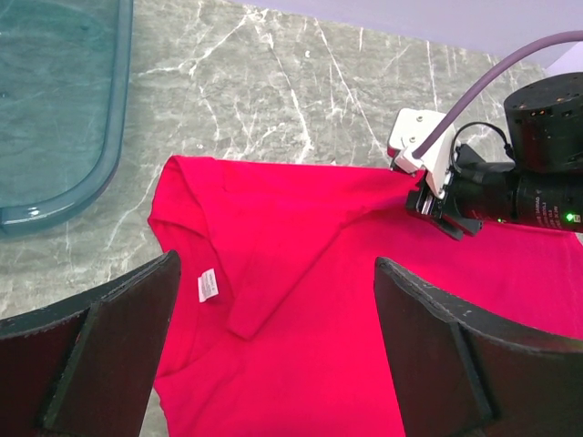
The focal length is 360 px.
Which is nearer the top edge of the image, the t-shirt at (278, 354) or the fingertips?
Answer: The fingertips.
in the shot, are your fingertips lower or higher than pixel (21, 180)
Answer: Lower.
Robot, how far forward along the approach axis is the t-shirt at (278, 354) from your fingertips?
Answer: 4.2 cm.
